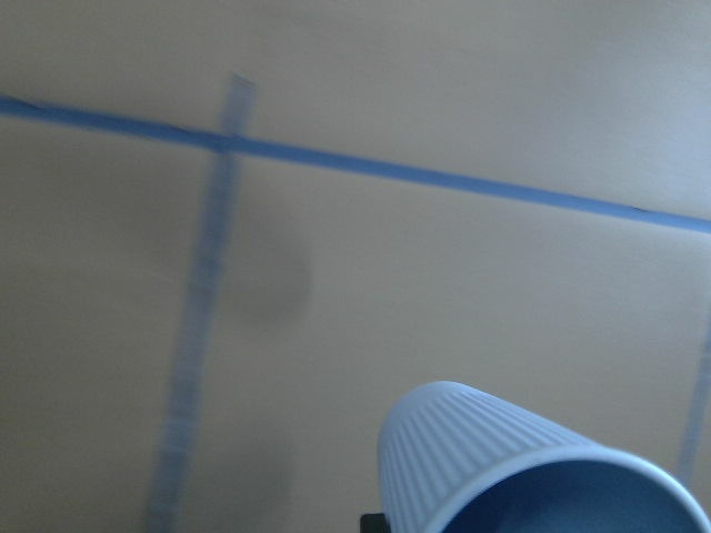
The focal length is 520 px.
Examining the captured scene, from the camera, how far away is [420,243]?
0.33 m

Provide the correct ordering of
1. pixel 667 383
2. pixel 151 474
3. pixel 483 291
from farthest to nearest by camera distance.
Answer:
1. pixel 667 383
2. pixel 483 291
3. pixel 151 474

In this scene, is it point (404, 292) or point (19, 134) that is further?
point (404, 292)

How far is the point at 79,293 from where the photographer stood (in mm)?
274

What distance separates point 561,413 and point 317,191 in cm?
24.0

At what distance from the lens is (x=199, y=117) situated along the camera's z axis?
0.930 feet

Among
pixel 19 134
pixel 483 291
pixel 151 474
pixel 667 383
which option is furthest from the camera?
pixel 667 383

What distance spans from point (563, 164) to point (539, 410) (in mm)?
174

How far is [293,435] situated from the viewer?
1.043 feet

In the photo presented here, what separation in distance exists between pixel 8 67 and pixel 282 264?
6.68 inches

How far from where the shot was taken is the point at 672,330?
0.40m

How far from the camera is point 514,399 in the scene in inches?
14.27

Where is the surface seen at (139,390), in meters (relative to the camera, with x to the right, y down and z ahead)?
(-0.121, 0.067, 0.288)

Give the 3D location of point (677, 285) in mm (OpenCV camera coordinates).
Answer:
(247, 13, 397)

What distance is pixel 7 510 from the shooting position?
0.27m

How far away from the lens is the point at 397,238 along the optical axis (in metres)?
0.33

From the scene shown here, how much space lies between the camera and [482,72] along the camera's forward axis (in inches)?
13.03

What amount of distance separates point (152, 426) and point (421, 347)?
0.17 metres

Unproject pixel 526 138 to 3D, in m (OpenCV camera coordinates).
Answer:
(0.113, -0.088, 0.345)

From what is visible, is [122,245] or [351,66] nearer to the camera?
[122,245]

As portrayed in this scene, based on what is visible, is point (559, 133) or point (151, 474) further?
point (559, 133)

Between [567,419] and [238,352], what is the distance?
0.800 ft

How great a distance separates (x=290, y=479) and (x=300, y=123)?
0.22 m
